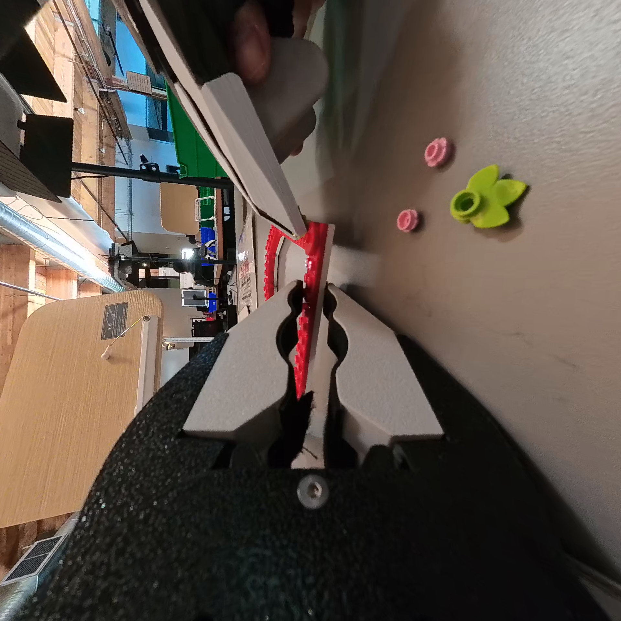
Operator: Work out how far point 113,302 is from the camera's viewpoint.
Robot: 19.3 inches
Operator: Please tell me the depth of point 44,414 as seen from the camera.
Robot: 15.9 inches
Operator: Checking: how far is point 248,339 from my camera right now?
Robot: 3.6 inches
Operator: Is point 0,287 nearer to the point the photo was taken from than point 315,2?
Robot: no
